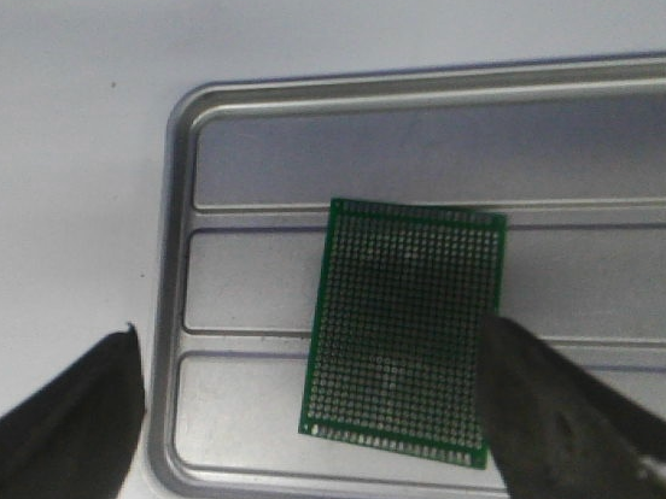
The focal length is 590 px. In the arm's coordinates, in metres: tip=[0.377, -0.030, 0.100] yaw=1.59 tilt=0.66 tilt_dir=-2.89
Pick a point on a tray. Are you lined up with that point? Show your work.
Tray: pixel (568, 147)
Where the gripper would land if lowered straight down: (360, 373)
Gap right in the picture ≈ 0.076 m
Gap up in the picture ≈ 0.074 m
Picture right, in the arm's axes = (cos(yaw), sin(yaw)) = (cos(1.59), sin(1.59)) = (-0.019, 1.000)
Picture up, in the arm's axes = (-sin(yaw), cos(yaw)) = (-1.000, -0.019)
Move = gap right × picture right + gap up × picture up = 0.076 × (-0.019, 1.000) + 0.074 × (-1.000, -0.019) = (-0.075, 0.075) m
New position = tip + move = (0.377, -0.030) + (-0.075, 0.075) = (0.302, 0.045) m
Length of the move = √((-0.075)² + 0.075²) = 0.106 m
Lined up (within 0.02 m)? 0.106 ≥ 0.02, so no
